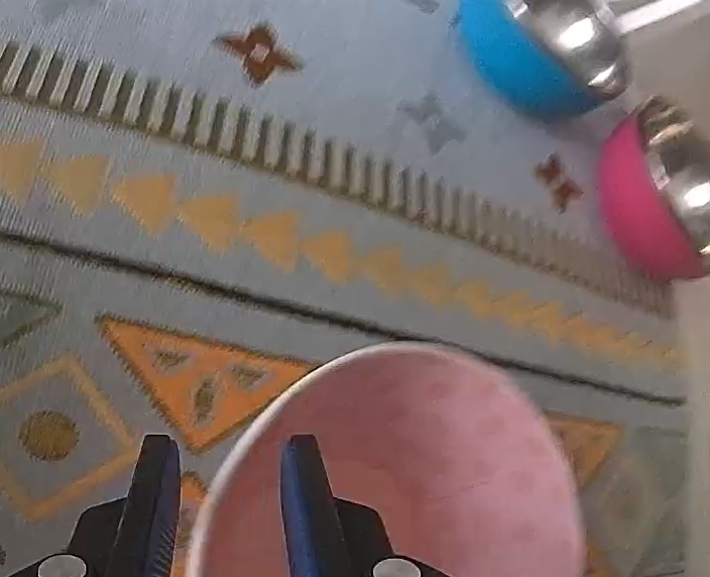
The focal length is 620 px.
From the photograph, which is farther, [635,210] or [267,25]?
[635,210]

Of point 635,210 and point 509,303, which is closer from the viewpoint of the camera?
point 509,303

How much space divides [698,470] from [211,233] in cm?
35.1

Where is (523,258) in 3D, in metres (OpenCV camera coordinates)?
(0.091, -0.016, 0.323)

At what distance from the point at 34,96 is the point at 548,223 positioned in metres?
0.274

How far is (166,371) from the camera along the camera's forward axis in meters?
0.204

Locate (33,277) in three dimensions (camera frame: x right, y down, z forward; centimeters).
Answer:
(-10.8, -0.4, 18.9)

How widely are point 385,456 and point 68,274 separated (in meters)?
0.123

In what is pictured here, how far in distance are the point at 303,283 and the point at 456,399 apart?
86 millimetres

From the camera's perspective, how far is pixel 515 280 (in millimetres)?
314

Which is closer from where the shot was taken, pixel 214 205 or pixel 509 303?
pixel 214 205

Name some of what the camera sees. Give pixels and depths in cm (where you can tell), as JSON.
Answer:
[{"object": "pink steel-lined bowl", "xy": [661, 197], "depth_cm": 32.1}, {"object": "blue steel-lined bowl", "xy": [540, 35]}, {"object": "pink plate", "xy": [415, 518]}, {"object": "patterned tablecloth", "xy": [71, 106], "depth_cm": 21.7}]

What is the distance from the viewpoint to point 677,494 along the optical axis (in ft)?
1.120

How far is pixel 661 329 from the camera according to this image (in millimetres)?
382

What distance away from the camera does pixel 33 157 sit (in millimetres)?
203

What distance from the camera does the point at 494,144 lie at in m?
0.345

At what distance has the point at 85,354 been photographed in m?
0.191

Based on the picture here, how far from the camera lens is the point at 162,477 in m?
0.096
